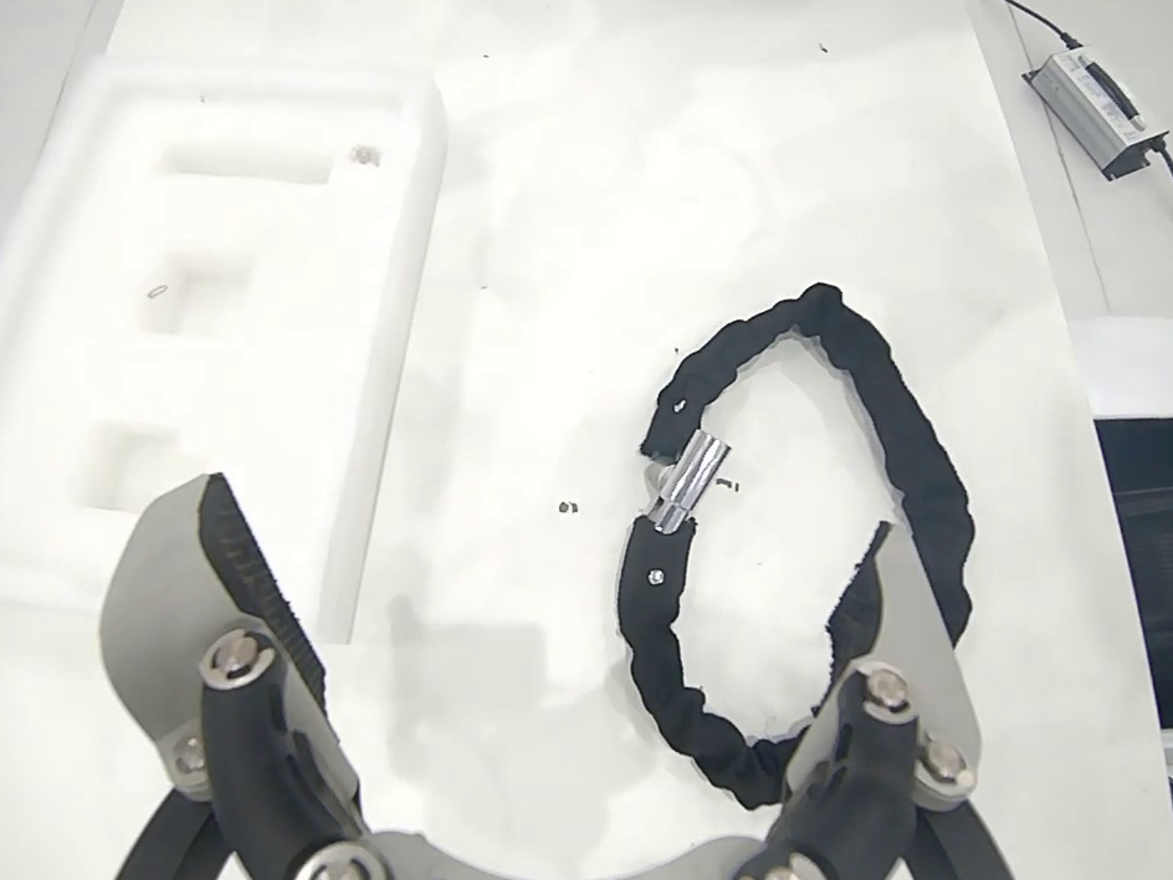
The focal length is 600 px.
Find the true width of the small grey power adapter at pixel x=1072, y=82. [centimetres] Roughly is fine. 13 cm
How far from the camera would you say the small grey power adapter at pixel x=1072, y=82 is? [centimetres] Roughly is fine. 112 cm
